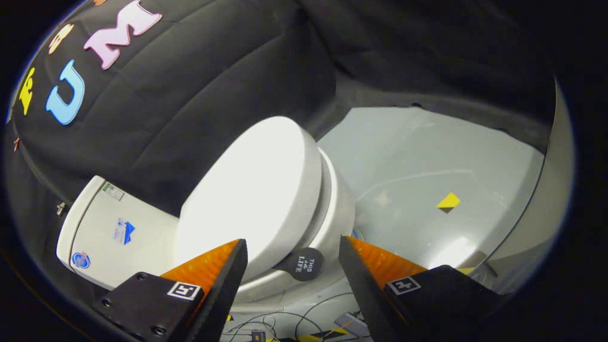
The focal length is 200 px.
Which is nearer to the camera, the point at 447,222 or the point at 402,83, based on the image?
the point at 447,222

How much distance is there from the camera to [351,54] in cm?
72.6

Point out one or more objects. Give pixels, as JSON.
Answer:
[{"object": "closed toilet lid", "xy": [254, 190]}]

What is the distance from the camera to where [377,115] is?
766 mm

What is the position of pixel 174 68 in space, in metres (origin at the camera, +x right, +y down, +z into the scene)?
(-0.493, -0.450, 0.533)

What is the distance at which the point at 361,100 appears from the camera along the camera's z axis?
0.891 m

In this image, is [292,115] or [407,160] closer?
[407,160]

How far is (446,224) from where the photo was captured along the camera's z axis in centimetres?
38.2

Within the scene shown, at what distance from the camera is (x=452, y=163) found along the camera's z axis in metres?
0.459

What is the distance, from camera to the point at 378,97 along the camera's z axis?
0.820 m

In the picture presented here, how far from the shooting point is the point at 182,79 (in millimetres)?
576

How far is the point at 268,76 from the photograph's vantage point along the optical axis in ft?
2.443

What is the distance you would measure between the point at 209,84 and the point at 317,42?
55.2 centimetres

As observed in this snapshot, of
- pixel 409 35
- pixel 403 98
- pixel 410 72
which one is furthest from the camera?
pixel 403 98

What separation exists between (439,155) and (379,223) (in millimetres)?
304

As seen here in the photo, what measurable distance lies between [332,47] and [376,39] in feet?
0.832

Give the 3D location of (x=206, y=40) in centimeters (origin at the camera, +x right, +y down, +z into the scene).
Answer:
(-37.1, -58.4, 53.1)

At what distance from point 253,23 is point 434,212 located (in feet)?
3.284
